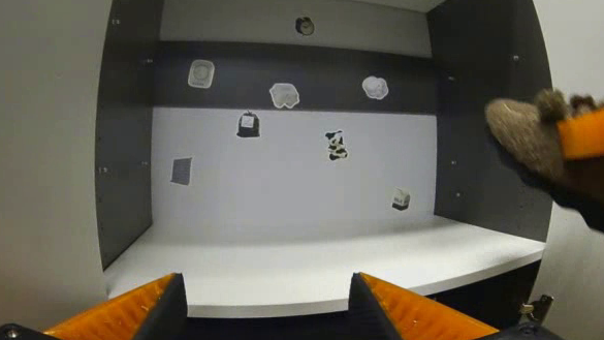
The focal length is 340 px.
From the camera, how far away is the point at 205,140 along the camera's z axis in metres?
0.494

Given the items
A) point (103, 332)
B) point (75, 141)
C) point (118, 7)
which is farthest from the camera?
point (118, 7)

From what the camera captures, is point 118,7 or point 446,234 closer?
point 118,7

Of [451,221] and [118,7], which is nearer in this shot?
[118,7]

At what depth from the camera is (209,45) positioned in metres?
0.471

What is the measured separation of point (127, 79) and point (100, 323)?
0.318 metres

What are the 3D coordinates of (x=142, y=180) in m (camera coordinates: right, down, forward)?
(-0.226, 0.021, 0.433)

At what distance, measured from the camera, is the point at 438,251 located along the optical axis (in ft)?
1.239

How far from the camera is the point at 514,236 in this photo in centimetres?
37.7

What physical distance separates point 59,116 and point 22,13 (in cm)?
7.5

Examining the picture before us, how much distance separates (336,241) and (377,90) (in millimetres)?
291

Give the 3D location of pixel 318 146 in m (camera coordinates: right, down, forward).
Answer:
(0.027, -0.043, 0.533)

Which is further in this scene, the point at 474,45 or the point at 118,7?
the point at 474,45

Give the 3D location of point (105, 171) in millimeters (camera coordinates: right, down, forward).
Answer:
(-189, 6, 279)

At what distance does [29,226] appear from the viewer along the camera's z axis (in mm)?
120

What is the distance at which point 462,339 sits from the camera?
3.58 inches

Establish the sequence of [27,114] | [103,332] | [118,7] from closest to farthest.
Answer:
[103,332] < [27,114] < [118,7]

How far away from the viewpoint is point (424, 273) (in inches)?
12.19

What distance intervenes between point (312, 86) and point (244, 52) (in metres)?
0.127

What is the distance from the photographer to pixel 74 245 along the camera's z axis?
171mm

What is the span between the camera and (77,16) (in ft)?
0.491

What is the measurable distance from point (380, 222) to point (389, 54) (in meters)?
0.332

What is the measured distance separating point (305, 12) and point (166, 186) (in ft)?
1.315
